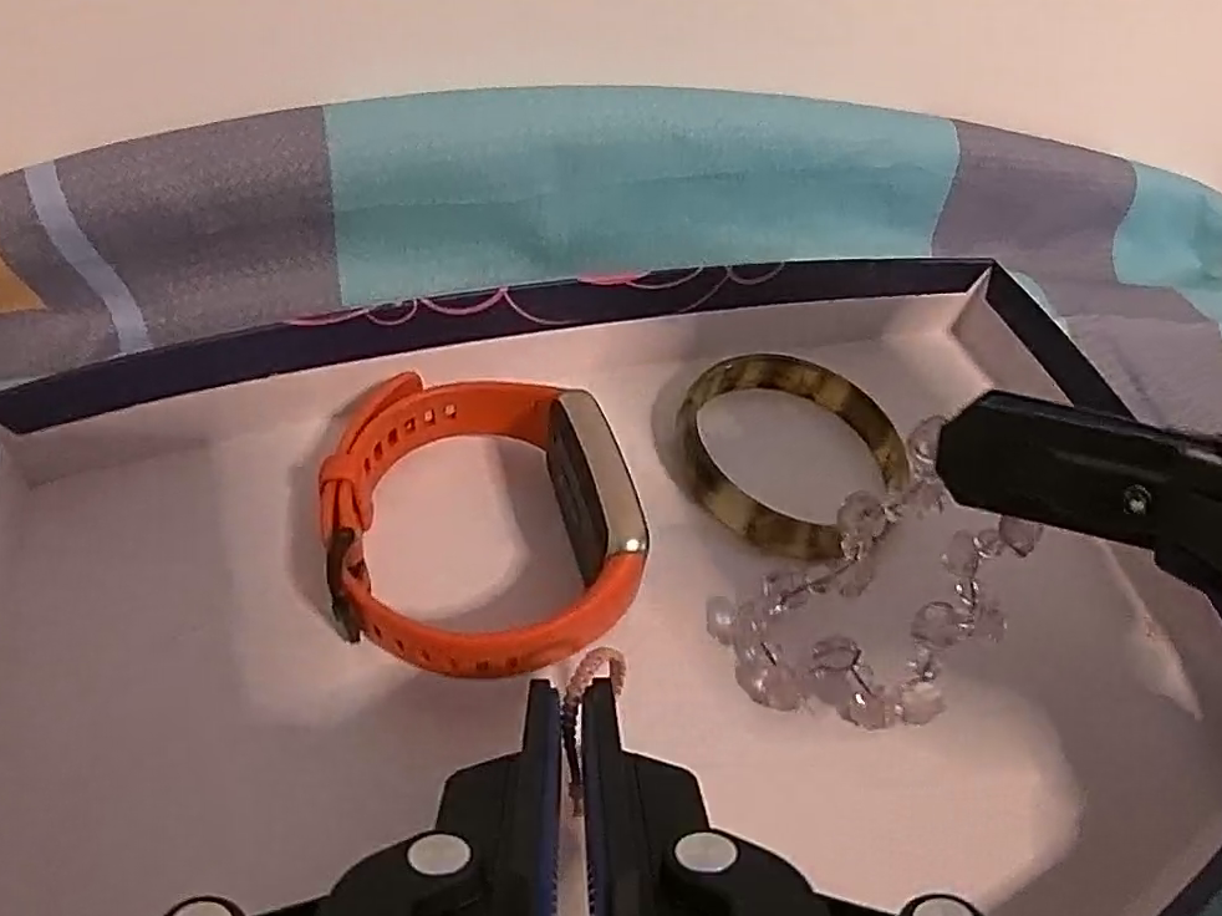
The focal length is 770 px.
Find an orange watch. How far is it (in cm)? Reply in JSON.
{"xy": [401, 418], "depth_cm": 16.3}
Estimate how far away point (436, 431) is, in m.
0.17
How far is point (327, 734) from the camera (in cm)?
13.3
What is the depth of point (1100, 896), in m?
0.12
